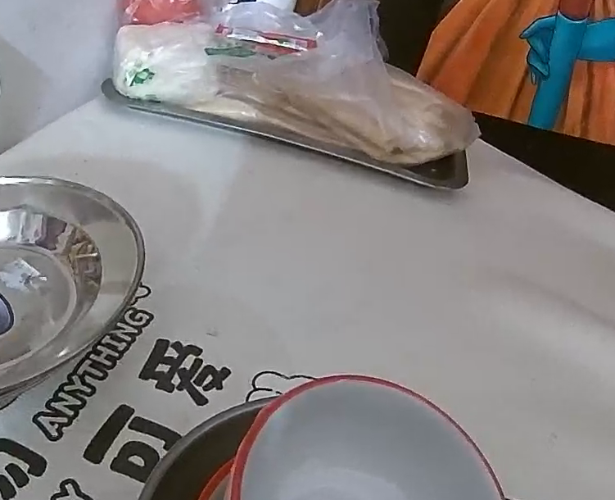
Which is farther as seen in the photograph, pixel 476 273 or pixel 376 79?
pixel 376 79

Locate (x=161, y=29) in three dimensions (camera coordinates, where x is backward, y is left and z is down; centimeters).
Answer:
(-46.0, 11.0, -18.0)

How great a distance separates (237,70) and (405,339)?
252mm

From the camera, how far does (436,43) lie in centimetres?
89.5

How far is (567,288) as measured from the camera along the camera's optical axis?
419mm

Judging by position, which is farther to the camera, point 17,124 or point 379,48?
point 379,48

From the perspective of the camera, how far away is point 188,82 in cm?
45.7

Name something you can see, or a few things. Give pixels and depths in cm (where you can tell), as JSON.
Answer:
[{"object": "grey dish", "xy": [174, 461]}, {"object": "steel tray", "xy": [438, 171], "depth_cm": 48.4}]

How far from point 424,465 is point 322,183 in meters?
0.29

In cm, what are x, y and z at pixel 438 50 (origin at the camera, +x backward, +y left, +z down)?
(-90.4, -20.4, -31.5)

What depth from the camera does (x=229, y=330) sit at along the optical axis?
0.976ft

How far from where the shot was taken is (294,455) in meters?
0.16

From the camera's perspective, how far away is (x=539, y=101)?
40.12 inches

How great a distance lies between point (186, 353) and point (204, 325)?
22mm

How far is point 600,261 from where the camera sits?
47.1cm

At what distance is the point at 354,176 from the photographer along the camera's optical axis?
46.5 centimetres

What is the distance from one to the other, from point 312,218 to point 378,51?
0.19 metres

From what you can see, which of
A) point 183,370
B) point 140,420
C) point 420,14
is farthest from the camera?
point 420,14
